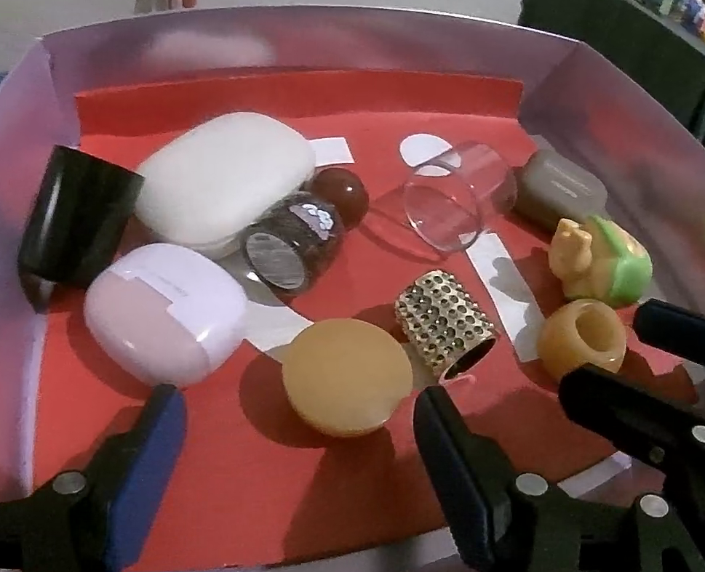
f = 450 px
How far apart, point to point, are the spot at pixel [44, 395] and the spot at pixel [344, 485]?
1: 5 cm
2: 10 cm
2
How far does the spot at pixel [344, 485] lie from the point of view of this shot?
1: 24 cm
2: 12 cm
2
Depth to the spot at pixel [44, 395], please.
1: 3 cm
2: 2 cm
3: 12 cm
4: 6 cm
3
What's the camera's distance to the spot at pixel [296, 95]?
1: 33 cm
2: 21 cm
2
